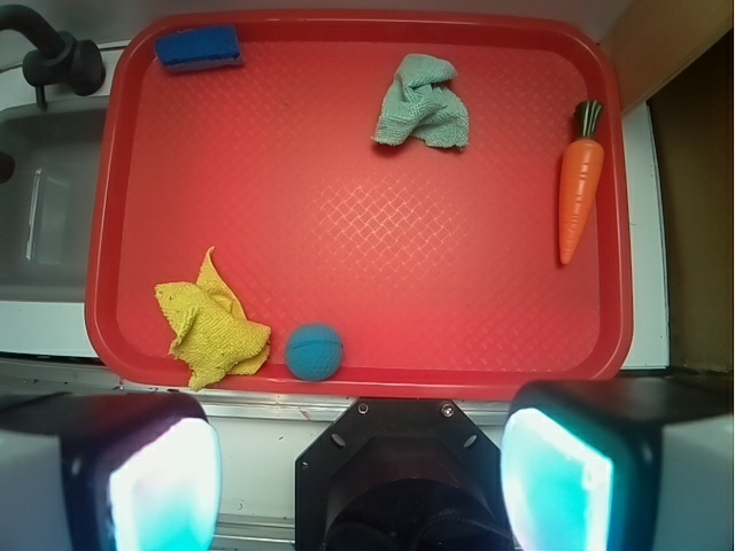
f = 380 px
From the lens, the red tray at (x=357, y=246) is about 29.2 centimetres away.
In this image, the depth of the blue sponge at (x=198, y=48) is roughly 29.9 centimetres.
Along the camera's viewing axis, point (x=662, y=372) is 27.7 centimetres out.
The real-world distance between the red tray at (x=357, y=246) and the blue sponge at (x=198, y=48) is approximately 21.0 centimetres.
